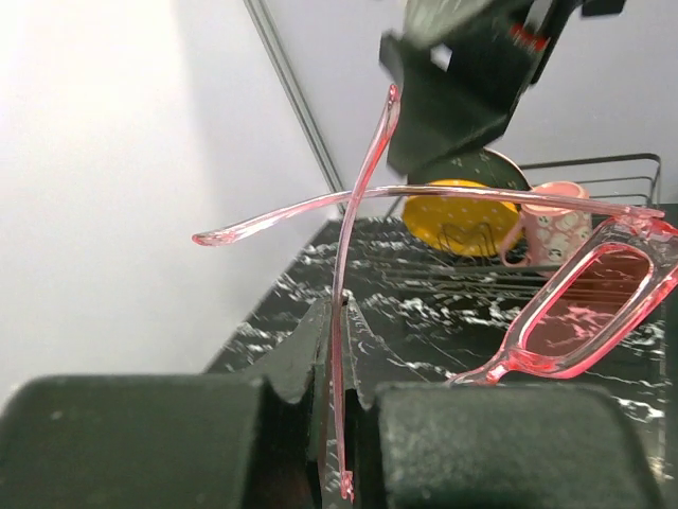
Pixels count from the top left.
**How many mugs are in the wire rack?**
There is one mug in the rack.

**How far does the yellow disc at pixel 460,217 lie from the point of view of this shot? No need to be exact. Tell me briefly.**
The camera is 690 millimetres from the yellow disc at pixel 460,217.

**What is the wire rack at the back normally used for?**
It is normally used for holding dishes while they dry.

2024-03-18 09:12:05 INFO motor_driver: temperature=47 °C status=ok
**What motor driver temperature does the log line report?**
The log line reports a temperature of 47 °C.

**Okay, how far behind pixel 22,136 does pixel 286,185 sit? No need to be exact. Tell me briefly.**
About 414 millimetres.

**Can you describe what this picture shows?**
A pair of glasses with clear pink frames is held up in front of a black marbled surface, where a wire rack holds a mug and some other dishes, with dark gripper parts in the foreground.

